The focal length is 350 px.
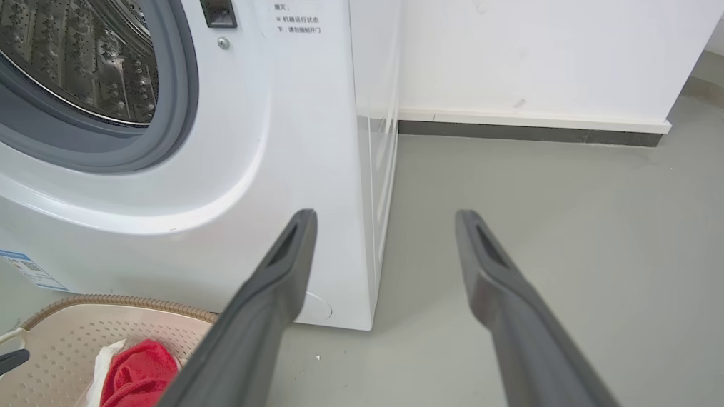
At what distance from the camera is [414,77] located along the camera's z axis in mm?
884

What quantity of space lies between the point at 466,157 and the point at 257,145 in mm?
696

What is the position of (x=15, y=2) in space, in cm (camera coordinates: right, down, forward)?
(-51.7, -29.9, 51.2)

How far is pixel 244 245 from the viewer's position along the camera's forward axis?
43.8 centimetres

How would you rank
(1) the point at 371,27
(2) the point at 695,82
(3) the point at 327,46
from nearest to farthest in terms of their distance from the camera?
(3) the point at 327,46
(1) the point at 371,27
(2) the point at 695,82

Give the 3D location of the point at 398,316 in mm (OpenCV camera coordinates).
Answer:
(63, 196, 611)

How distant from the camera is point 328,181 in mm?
341

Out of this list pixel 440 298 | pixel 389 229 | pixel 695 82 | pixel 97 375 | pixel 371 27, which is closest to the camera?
pixel 371 27

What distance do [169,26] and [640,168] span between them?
1023mm

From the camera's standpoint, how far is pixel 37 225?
0.489 m

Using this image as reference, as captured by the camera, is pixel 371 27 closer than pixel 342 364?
Yes

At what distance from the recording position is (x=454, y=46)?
32.05 inches

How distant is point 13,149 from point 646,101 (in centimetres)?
120.2

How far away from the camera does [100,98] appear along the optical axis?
2.020ft

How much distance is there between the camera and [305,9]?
232 millimetres

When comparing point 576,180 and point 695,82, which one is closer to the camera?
point 576,180

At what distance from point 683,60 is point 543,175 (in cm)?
40.3

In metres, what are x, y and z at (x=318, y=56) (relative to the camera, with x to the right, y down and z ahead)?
(-0.031, -0.107, 0.254)

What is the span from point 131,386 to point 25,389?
6.54 inches

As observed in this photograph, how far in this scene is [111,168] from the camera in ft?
1.327

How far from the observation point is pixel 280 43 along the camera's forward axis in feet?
0.824

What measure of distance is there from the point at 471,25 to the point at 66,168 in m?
0.786

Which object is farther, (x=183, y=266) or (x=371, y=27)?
(x=183, y=266)
